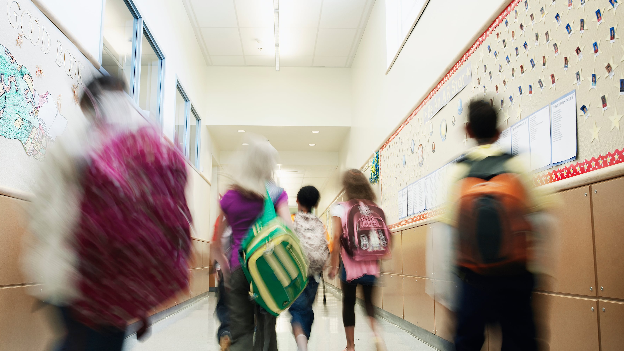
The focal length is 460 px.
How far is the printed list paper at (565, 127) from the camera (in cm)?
216.8
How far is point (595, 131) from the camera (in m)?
1.940
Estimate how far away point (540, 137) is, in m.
2.400
